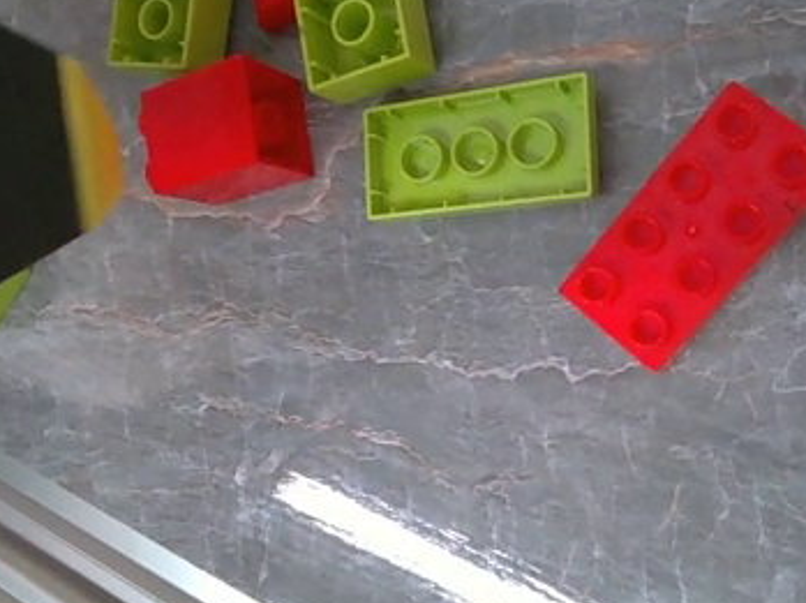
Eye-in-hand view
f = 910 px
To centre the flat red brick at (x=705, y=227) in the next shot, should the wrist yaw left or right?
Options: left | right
right
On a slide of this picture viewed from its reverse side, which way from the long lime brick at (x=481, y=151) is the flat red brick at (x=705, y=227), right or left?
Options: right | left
left
